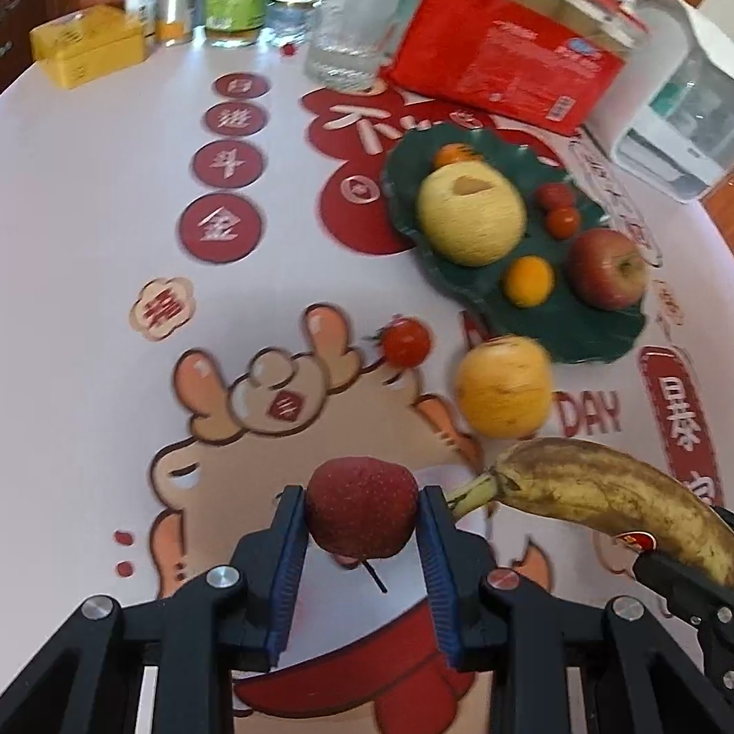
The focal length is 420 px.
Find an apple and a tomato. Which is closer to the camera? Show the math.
Apple: at (607, 269), depth ≈ 25.6 cm
Tomato: at (405, 341), depth ≈ 21.6 cm
Depths: 21.6 < 25.6
Closer to the camera: tomato
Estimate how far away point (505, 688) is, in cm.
5.2
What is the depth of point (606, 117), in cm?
42.7
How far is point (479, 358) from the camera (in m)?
0.200
